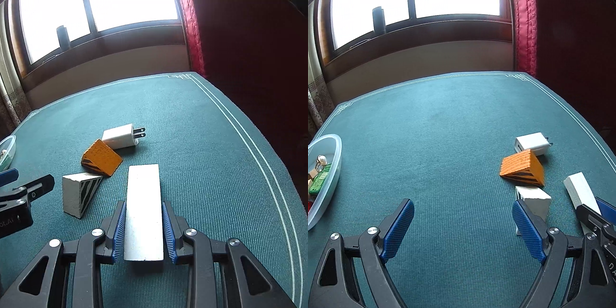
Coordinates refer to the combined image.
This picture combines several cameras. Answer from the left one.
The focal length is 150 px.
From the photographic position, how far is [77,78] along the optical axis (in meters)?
0.65

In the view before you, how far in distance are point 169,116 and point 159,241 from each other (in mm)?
202

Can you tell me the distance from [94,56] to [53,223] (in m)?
0.78

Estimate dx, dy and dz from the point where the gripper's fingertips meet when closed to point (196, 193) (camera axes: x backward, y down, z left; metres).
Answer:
(-0.010, -0.009, -0.049)

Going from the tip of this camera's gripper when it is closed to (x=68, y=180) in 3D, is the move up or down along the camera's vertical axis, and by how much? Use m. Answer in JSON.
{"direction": "up", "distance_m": 0.022}

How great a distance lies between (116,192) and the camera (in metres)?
0.15

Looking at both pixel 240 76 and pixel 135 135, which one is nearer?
pixel 135 135

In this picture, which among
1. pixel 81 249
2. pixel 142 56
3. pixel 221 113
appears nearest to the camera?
pixel 81 249

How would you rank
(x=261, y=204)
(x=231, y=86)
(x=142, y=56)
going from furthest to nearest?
1. (x=142, y=56)
2. (x=231, y=86)
3. (x=261, y=204)

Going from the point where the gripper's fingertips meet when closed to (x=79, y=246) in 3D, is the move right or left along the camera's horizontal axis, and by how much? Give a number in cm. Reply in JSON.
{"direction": "left", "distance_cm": 3.1}

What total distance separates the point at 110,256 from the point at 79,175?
0.12 metres

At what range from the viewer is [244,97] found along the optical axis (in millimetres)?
459

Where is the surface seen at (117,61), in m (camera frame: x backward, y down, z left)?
(-0.622, -0.476, 0.177)

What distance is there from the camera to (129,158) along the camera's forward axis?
18.4 cm

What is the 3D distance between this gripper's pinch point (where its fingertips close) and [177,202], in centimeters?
3.0

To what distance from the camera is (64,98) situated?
1.622 feet

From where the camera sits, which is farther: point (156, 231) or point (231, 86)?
point (231, 86)

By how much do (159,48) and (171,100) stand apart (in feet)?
1.63

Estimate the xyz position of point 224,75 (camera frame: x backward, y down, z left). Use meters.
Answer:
(-0.430, -0.287, -0.257)

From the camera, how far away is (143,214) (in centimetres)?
10.5

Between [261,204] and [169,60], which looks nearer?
[261,204]

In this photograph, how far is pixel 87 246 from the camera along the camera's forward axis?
0.189 ft

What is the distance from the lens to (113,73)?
0.66 m

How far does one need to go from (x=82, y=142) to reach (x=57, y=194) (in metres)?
0.10

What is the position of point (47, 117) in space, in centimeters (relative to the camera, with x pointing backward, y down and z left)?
(-37.5, -12.8, 34.4)

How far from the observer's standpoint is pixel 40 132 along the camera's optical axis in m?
0.30

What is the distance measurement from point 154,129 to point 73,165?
0.439ft
